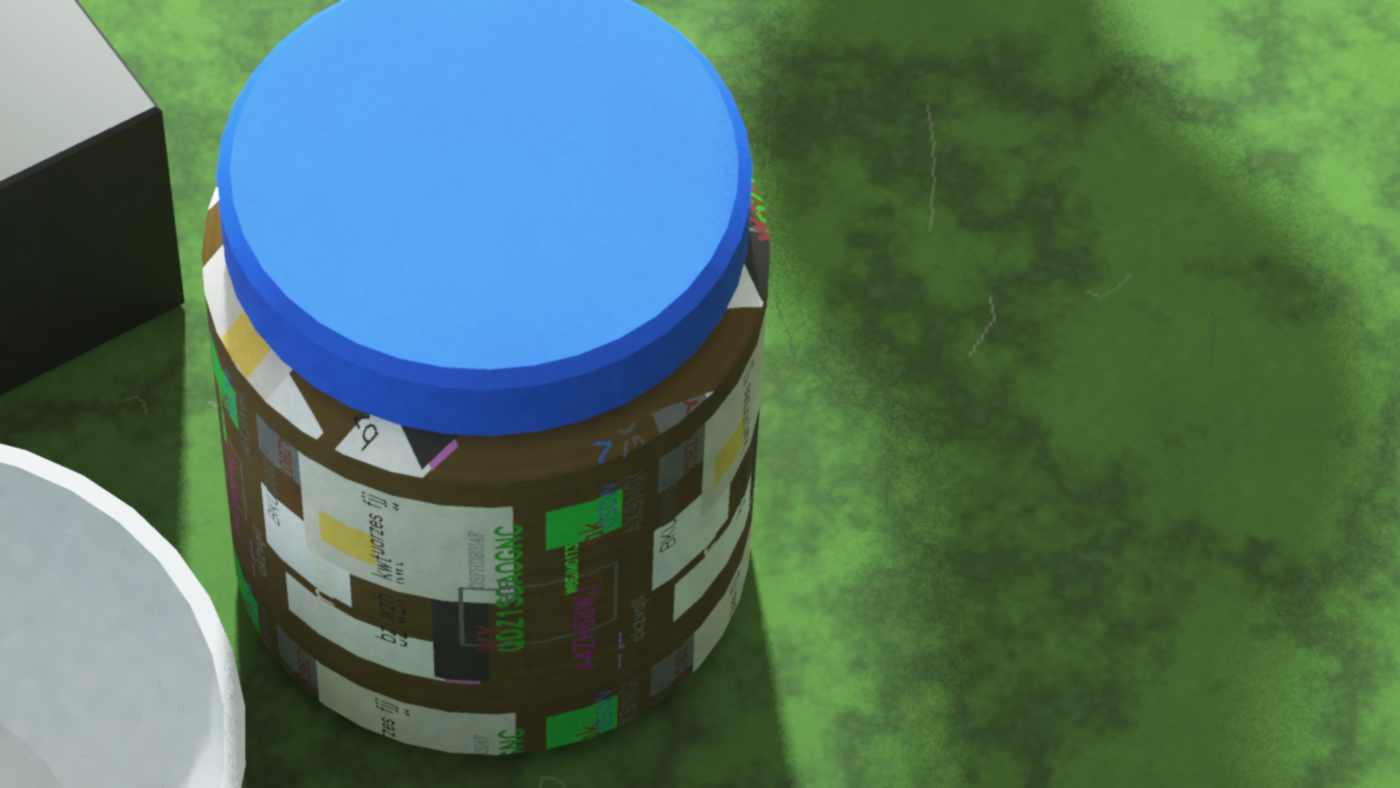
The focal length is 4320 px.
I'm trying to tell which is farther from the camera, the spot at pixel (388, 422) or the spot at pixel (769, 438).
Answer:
the spot at pixel (769, 438)
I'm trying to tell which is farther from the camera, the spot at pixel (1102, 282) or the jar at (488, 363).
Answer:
the spot at pixel (1102, 282)
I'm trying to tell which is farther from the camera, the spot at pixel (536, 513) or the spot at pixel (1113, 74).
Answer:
the spot at pixel (1113, 74)
